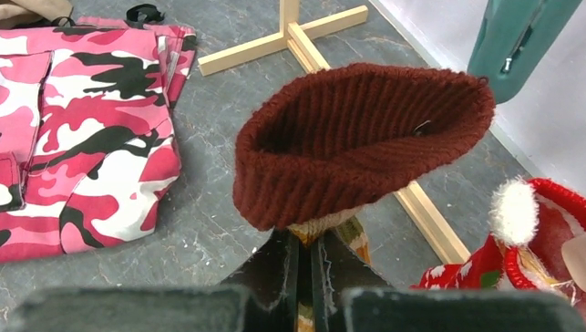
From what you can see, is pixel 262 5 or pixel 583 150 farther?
pixel 262 5

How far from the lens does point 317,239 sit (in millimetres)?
109

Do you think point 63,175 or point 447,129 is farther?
point 63,175

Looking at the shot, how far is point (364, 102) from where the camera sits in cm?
9.8

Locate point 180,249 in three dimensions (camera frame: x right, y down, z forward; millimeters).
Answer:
(-120, 89, 426)

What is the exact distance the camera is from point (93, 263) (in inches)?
16.40

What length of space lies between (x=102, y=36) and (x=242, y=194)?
50.8 centimetres

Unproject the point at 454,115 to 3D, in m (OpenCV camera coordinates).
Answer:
(0.042, -0.013, 0.100)

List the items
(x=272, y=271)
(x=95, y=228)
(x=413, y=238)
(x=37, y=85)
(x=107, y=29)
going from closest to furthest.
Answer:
(x=272, y=271) → (x=95, y=228) → (x=413, y=238) → (x=37, y=85) → (x=107, y=29)

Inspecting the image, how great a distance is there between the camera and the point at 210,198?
45.8 cm

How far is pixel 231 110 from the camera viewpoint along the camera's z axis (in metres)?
0.523

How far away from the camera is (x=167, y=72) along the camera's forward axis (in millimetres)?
533

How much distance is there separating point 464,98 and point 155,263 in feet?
1.278

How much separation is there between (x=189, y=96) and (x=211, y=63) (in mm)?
56

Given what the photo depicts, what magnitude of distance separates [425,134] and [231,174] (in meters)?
0.387

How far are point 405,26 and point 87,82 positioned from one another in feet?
1.512

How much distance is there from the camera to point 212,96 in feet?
1.751

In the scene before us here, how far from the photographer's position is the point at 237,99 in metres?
0.532

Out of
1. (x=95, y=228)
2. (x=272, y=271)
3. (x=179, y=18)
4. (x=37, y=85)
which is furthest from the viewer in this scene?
(x=179, y=18)

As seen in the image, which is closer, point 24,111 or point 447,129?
point 447,129

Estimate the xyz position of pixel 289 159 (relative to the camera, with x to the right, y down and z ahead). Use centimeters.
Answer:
(-0.1, -0.1, 8.4)

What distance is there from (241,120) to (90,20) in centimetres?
27.2

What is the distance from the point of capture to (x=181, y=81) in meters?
0.540
